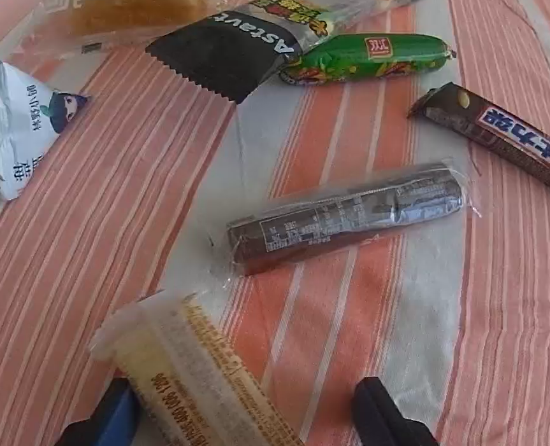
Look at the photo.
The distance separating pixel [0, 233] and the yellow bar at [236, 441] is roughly one hundred twenty-nine millimetres.
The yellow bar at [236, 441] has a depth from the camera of ninety-five millimetres.
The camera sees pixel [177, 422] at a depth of ninety-seven millimetres.
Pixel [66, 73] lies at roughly one hundred eighty-seven millimetres from the camera.
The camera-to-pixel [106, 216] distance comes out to one hundred forty-three millimetres.
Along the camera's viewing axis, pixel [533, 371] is one hundred twenty-two millimetres out.
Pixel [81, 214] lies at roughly one hundred forty-three millimetres from the camera.
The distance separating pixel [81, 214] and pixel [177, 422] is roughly ninety millimetres.
